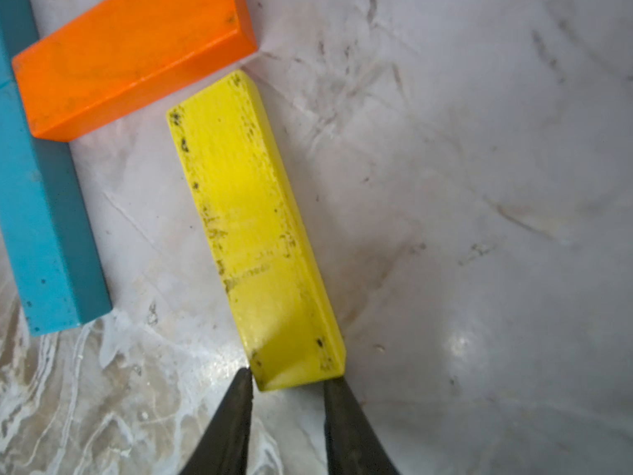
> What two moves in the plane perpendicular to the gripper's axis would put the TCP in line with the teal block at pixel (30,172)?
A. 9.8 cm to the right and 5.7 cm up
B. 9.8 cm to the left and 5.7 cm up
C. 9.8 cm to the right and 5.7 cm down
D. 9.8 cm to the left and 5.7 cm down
B
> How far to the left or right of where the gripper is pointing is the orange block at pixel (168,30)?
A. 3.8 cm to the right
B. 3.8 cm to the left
B
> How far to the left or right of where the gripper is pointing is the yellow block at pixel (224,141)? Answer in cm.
2.0 cm to the left.
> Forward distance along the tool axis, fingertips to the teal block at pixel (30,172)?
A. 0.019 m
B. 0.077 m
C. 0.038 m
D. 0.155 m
C
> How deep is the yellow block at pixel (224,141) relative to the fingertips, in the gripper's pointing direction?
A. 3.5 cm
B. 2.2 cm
B
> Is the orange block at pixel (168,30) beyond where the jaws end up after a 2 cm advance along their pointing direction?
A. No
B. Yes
B
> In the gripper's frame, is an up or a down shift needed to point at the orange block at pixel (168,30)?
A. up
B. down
A
